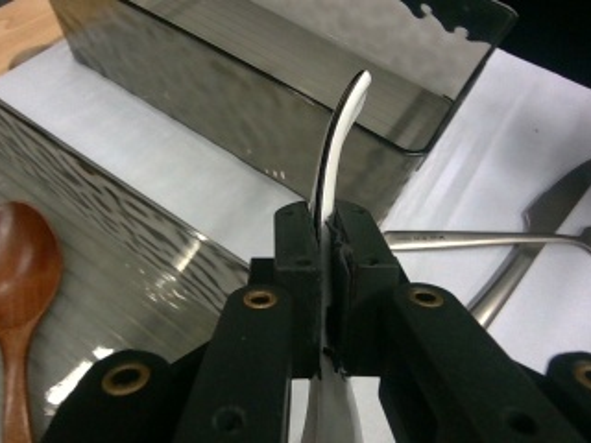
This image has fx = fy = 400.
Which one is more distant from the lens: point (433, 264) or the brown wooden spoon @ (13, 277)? point (433, 264)
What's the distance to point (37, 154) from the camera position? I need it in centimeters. 18.8 centimeters
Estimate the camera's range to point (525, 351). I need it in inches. 8.7 inches
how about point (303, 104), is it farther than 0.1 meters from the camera yes
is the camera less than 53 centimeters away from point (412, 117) yes
